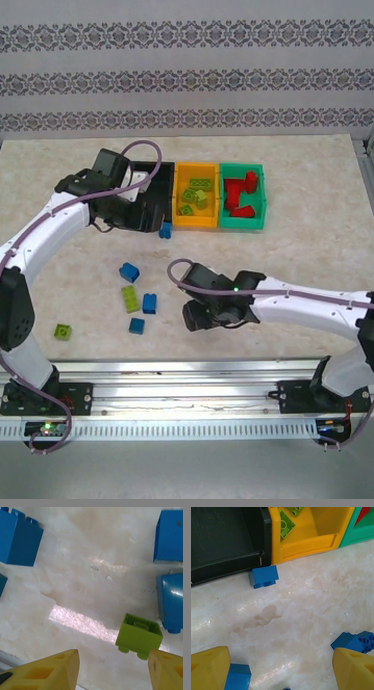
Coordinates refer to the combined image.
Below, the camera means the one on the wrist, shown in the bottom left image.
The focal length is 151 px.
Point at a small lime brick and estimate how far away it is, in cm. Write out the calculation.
Location: (139, 639)
Opposite edges: (119, 630), (160, 644)
Size in pixels = sqrt((160 - 119)^2 + (644 - 630)^2) = 43 px
Physical size: about 3.1 cm
Distance from the camera = focal length * physical size / size in pixels = 151 * 3.1 / 43 = 10.9 cm
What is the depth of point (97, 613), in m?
0.146
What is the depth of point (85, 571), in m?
0.142
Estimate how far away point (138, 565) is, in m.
0.133
